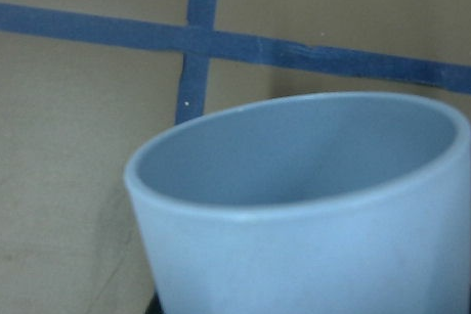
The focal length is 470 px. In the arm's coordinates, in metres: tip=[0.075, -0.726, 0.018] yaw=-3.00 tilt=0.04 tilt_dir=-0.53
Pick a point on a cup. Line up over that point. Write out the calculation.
Cup: pixel (305, 219)
Spot straight below the gripper: (308, 260)
Error right in the image ≈ -0.003 m
Error up in the image ≈ 0.042 m
Image right, in the arm's axes = (cos(yaw), sin(yaw)) = (cos(-3.00), sin(-3.00)) = (-0.990, -0.141)
Image up, in the arm's axes = (-sin(yaw), cos(yaw)) = (0.141, -0.990)
Move = error right * image right + error up * image up = -0.003 * (-0.990, -0.141) + 0.042 * (0.141, -0.990) = (0.009, -0.041) m
New position = tip + move = (0.075, -0.726) + (0.009, -0.041) = (0.084, -0.767) m
Distance to move = sqrt(0.009^2 + (-0.041)^2) = 0.042 m
Already lined up (within 0.02 m)? 0.042 >= 0.02, so no
